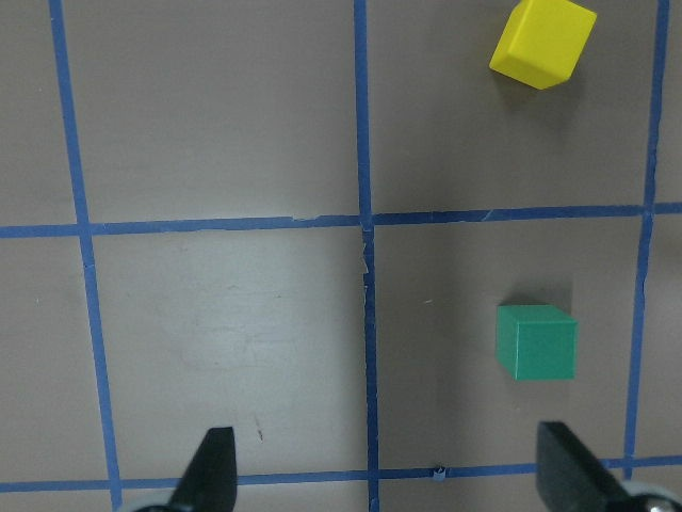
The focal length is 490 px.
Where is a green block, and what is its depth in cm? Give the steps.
Location: (536, 335)
Endpoints: (497, 342), (575, 342)
Apparent size = 575 - 497 = 78 px
True size ≈ 6.5 cm
Depth = focal length * true size / apparent size = 490 * 6.5 / 78 = 40.8 cm
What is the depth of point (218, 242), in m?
0.425
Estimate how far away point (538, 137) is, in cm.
41.2
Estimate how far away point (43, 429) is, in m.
0.453
